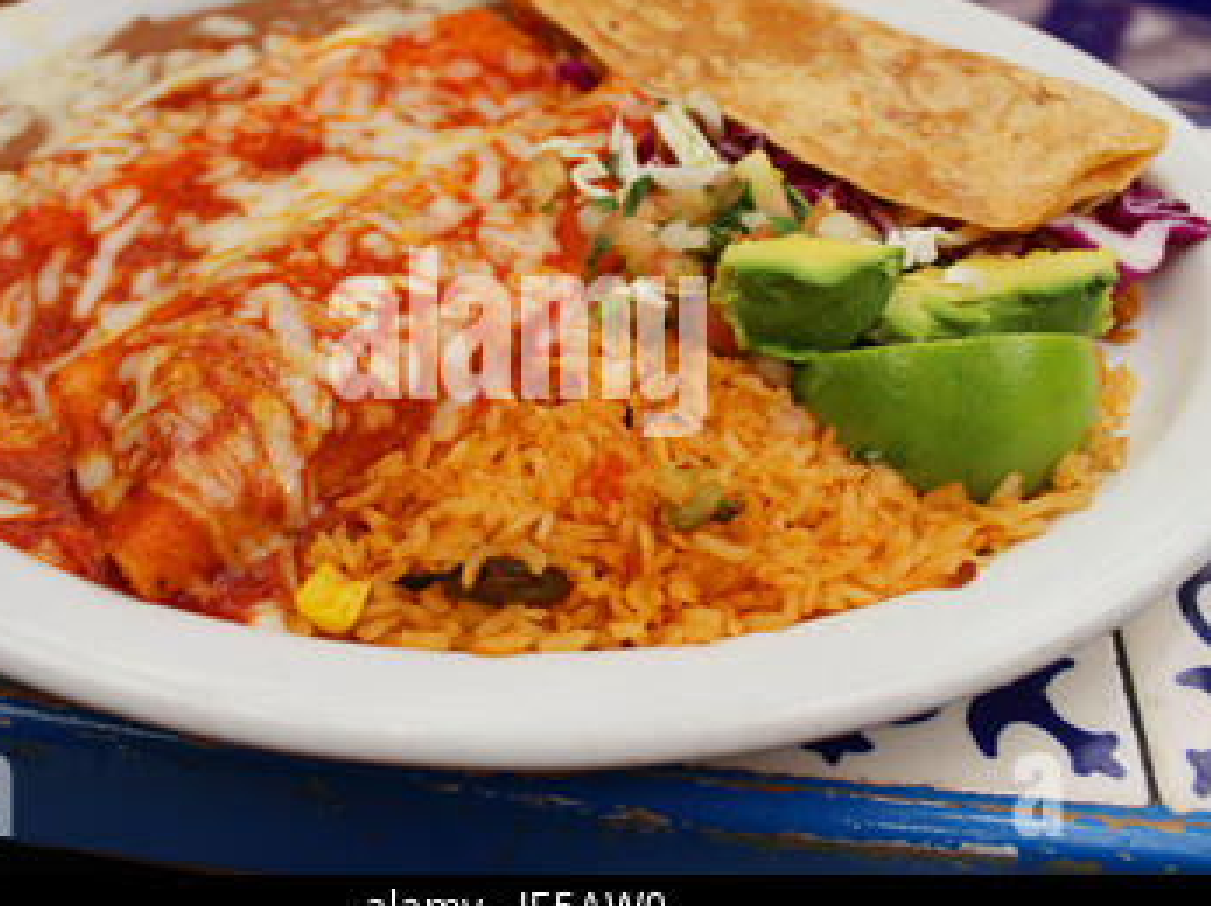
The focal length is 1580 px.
Operator: Which is the more faraway one, the avocado slice near (960, 407) or the tortilla?
[A] the avocado slice
[B] the tortilla
Robot: B
Operator: Let me know the depth of pixel (218, 376).
[A] 25 centimetres
[B] 41 centimetres
Robot: A
Operator: What depth would a depth sensor at the camera report for pixel (218, 571)?
[A] 25 centimetres
[B] 109 centimetres
[C] 52 centimetres
Robot: A
Operator: What depth would a depth sensor at the camera report for pixel (603, 187)?
[A] 30 centimetres
[B] 66 centimetres
Robot: A
